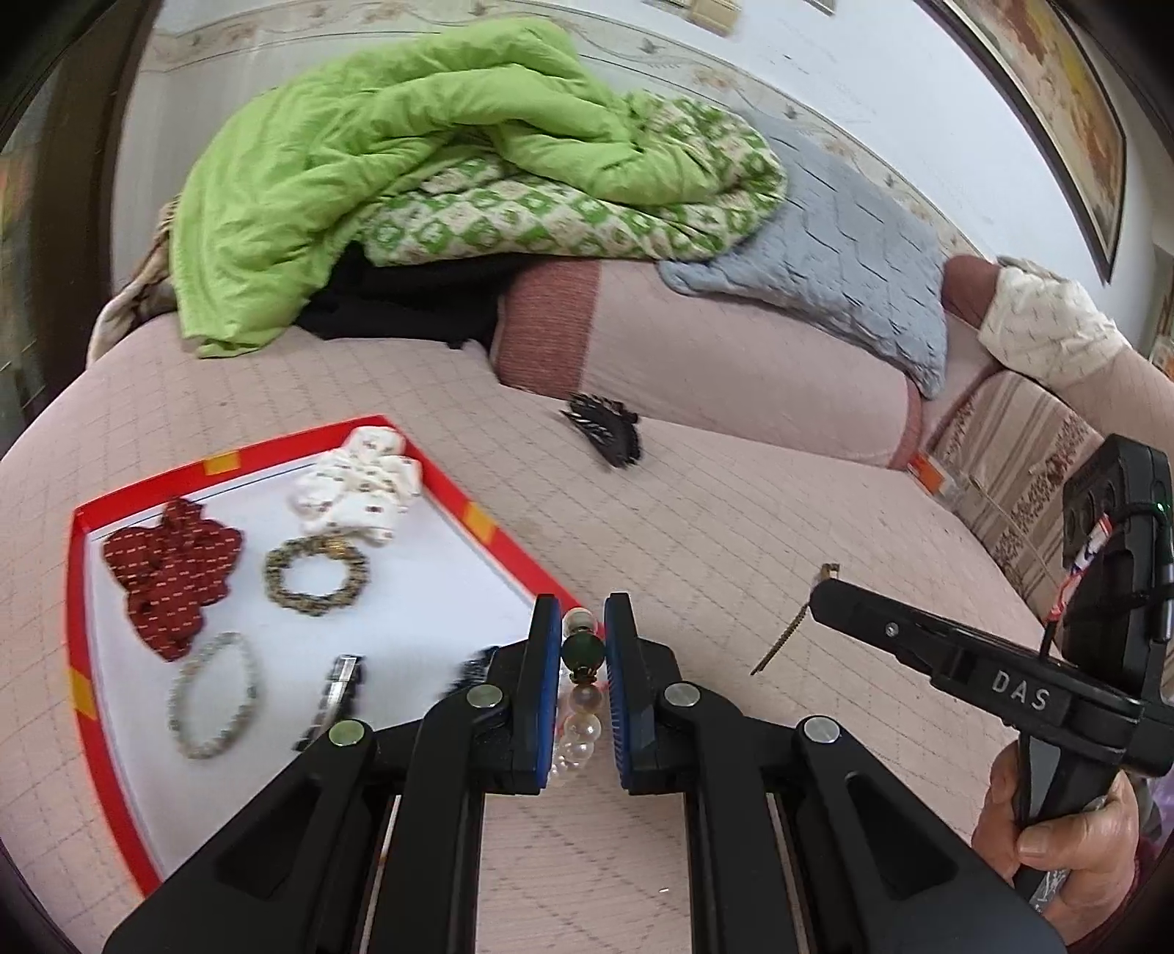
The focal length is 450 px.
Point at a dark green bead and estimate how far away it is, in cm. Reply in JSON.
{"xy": [580, 647], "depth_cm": 11.3}
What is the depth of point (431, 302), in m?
0.500
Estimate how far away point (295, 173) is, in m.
0.339
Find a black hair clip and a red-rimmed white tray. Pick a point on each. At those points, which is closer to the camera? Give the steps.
Black hair clip: pixel (609, 425), depth ≈ 43.4 cm
Red-rimmed white tray: pixel (454, 588), depth ≈ 25.4 cm
Depths: 25.4 < 43.4
Answer: red-rimmed white tray
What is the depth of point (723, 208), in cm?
48.4
